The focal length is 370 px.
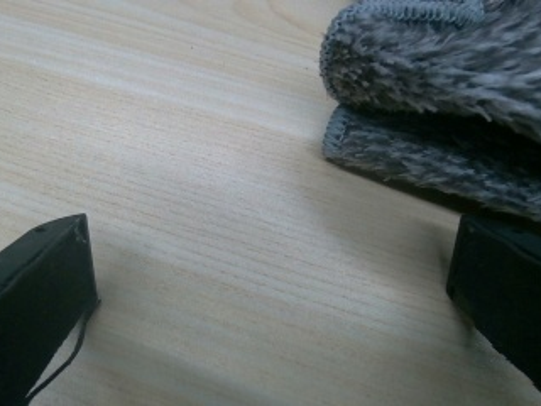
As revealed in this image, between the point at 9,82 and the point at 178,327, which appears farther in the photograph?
the point at 9,82

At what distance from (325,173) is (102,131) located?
7.4 cm

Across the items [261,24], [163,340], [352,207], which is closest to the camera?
[163,340]

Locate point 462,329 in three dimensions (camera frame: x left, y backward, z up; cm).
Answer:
(-4.9, -9.8, -3.2)

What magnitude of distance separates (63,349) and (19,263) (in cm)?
3.9

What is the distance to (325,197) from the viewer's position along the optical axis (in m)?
0.112

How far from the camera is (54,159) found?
0.110 meters

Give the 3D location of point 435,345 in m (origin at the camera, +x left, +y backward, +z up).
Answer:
(-0.041, -0.095, -0.036)

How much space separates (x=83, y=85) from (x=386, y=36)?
3.96 inches

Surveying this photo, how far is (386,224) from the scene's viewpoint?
109 mm

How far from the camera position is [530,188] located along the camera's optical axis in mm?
92

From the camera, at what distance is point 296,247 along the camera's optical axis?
0.104 meters

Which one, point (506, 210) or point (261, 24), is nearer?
point (506, 210)

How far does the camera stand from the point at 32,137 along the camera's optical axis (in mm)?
113

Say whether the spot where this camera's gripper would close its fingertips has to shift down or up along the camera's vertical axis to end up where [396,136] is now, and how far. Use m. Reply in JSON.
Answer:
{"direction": "up", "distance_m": 0.024}

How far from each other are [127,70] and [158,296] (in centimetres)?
8.4

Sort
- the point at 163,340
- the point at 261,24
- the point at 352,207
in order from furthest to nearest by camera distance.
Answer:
the point at 261,24 > the point at 352,207 > the point at 163,340

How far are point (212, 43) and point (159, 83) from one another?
0.090 feet

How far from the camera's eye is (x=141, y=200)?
4.19 inches

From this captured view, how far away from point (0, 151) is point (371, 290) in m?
0.120

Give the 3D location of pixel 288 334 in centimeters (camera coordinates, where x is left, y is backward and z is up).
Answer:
(-0.4, -9.3, -3.3)

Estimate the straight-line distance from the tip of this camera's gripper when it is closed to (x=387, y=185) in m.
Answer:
0.039

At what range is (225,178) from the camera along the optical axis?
11.2 centimetres

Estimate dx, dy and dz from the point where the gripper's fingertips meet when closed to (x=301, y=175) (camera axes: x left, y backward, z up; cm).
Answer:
(-1.1, -0.2, 1.5)

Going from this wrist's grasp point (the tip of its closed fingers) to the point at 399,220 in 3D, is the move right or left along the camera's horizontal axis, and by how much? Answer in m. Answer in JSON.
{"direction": "right", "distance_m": 0.038}

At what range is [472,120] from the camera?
0.317 feet
